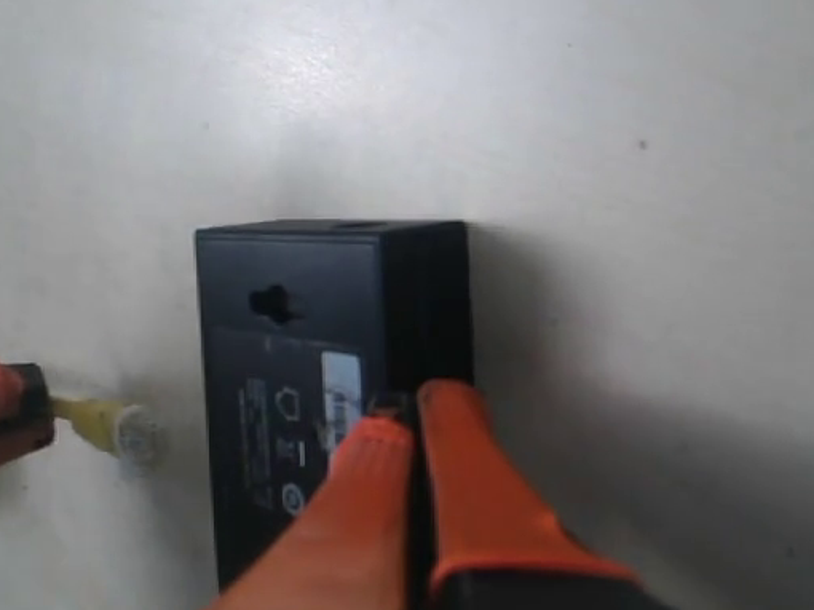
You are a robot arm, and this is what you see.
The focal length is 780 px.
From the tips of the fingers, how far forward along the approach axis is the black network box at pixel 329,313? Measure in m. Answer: 0.012
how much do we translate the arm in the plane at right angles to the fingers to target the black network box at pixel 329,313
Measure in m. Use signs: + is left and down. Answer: [+0.014, -0.019]
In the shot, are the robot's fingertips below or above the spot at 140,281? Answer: below
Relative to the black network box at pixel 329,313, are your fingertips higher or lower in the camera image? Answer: lower
